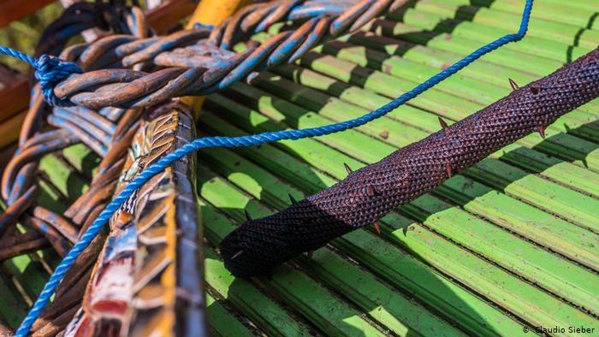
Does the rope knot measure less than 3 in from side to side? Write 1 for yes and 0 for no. 1
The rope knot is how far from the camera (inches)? about 23 in
